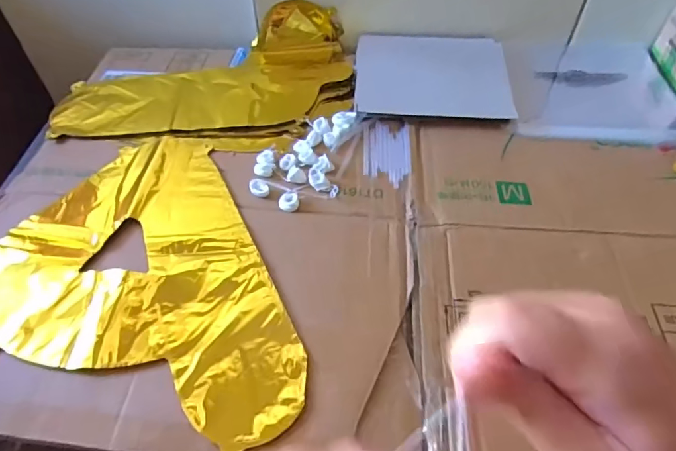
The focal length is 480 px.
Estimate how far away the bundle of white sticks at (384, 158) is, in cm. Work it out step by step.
Opposite edges: (395, 122), (395, 188)
Real size ≈ 8.0 cm
Size in the image = 188 − 122 = 66 px
Distance from the camera = focal length × real size ÷ size in the image = 480 × 8.0 ÷ 66 = 58.2 cm
